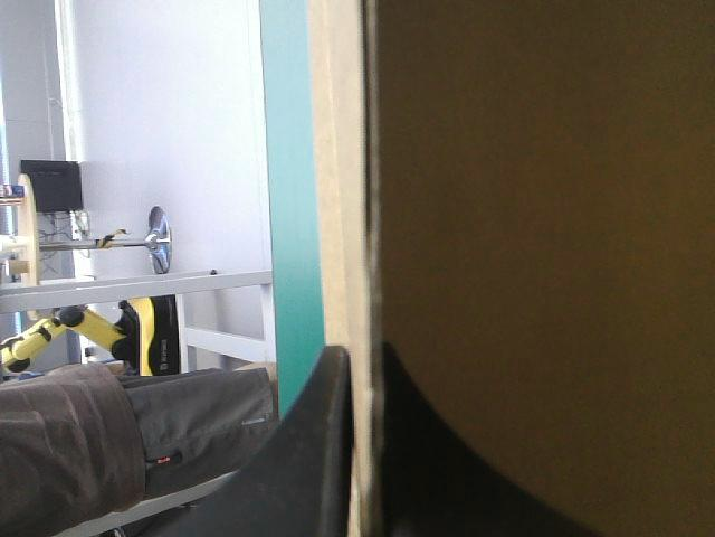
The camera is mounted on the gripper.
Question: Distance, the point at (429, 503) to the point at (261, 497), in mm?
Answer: 20 millimeters

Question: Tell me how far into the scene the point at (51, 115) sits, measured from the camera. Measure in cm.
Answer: 372.9 centimeters

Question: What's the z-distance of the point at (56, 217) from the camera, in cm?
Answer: 366.1 centimeters

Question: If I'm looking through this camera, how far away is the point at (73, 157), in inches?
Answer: 149.8 inches

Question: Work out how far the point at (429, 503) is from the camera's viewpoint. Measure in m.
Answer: 0.064 meters

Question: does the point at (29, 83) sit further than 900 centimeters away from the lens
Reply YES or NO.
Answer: NO

